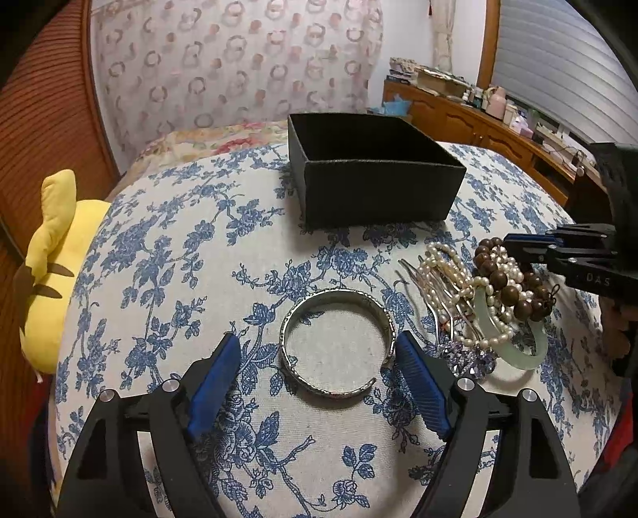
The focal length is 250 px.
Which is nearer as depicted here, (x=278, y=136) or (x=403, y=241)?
(x=403, y=241)

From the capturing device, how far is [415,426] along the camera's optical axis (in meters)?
0.098

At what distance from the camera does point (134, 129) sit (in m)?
1.315

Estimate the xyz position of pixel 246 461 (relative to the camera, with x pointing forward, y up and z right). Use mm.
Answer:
(86, -89, -34)

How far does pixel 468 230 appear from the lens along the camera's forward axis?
19.5cm

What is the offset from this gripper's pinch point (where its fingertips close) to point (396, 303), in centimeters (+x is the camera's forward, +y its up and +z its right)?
(1.4, 1.5, 4.8)

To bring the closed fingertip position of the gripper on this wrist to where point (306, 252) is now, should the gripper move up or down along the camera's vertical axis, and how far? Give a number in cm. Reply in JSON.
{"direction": "up", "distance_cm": 4.7}

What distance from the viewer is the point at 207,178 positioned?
0.774 ft

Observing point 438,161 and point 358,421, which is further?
point 438,161

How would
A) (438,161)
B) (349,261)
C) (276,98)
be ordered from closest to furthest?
(349,261), (438,161), (276,98)

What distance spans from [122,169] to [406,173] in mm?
2398

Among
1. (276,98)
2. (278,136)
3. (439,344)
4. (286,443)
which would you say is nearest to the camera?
(286,443)

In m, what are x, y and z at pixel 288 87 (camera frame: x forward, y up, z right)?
(1.570, 1.490, -0.242)

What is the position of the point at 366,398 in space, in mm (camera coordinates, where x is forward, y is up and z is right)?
(109, -63, 24)

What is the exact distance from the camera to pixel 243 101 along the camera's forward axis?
5.071ft

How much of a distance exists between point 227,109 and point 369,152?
1.908 m

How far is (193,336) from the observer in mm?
125

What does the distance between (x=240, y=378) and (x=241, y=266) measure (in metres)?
0.075

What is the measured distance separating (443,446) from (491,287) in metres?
0.099

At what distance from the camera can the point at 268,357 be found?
121 millimetres

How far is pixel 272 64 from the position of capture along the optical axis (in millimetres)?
1375

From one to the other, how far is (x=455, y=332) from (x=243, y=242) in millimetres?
157

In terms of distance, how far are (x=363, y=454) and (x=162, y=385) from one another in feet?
0.301

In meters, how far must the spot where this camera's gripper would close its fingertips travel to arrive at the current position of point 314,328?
0.005

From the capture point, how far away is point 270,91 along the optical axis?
155.3cm

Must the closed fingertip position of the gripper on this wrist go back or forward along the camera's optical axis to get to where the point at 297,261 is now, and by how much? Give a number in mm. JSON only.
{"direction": "forward", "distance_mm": 33}

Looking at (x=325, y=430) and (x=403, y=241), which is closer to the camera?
(x=325, y=430)
